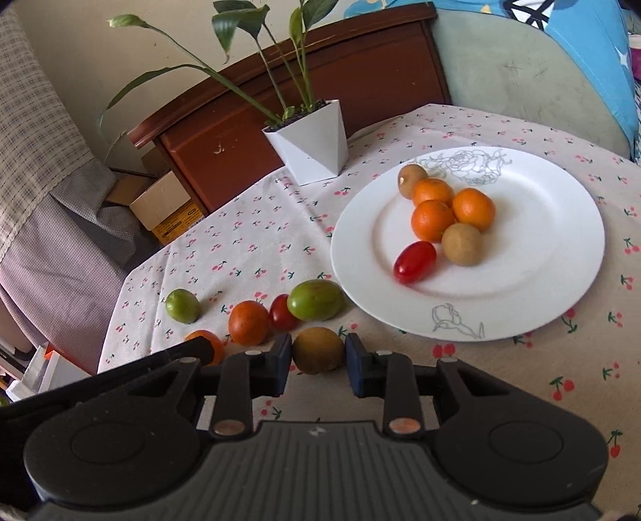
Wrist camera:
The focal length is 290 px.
I need the depth offset of the surface at (71, 313) relative to the surface at (415, 360), please. (in mm) Just the number.
281

Straight-line distance, the white plate at (561, 209) to the green fruit at (315, 299), in mm? Just the number.
184

Out of the surface at (354, 417) and the green fruit at (315, 299), which one is the farther away?
green fruit at (315, 299)

depth of the white plate at (561, 209)
(in mm) Just the number.
153

Report the depth value at the surface at (153, 59). (in mm) Just the number.
537

What's the distance to the surface at (281, 175) from the camera position, in mm? Just the number.
411

